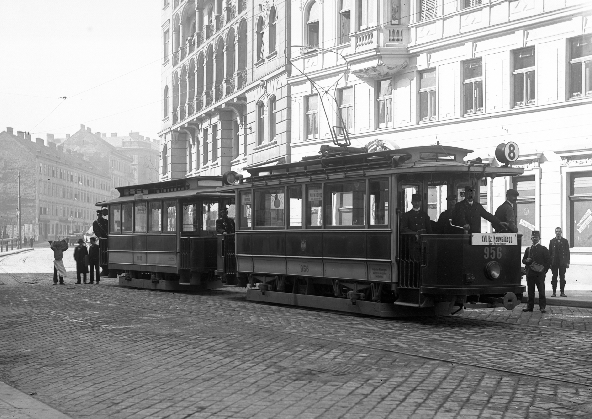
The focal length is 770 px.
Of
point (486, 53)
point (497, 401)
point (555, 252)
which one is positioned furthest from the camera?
point (486, 53)

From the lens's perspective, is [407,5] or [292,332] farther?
[407,5]

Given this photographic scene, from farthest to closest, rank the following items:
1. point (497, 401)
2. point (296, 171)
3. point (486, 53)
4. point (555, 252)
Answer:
1. point (486, 53)
2. point (555, 252)
3. point (296, 171)
4. point (497, 401)

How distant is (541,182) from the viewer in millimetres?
22156

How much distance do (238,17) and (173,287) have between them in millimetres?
21390

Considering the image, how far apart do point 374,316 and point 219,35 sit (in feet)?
98.2

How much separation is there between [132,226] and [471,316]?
36.9 feet

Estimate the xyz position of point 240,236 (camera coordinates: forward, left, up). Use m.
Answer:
(16.81, 1.22, -0.58)

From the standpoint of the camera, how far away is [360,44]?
27.1 metres

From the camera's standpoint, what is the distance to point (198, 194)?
1902 cm

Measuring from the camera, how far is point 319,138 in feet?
99.2

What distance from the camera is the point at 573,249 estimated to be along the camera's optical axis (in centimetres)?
2167

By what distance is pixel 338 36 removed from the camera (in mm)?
29281

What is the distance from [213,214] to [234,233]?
6.52 ft

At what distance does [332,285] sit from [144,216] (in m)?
8.45

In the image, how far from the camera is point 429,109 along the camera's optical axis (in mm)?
25859

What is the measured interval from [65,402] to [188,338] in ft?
11.9

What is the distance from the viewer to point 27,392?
7500mm

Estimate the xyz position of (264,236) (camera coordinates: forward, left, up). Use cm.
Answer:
(1591, 66, -55)

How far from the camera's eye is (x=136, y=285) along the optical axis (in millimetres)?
21750

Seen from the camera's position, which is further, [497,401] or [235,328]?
[235,328]

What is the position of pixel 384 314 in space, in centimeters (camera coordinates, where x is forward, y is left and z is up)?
(1291, -150, -177)

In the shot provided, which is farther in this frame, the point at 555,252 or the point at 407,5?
the point at 407,5
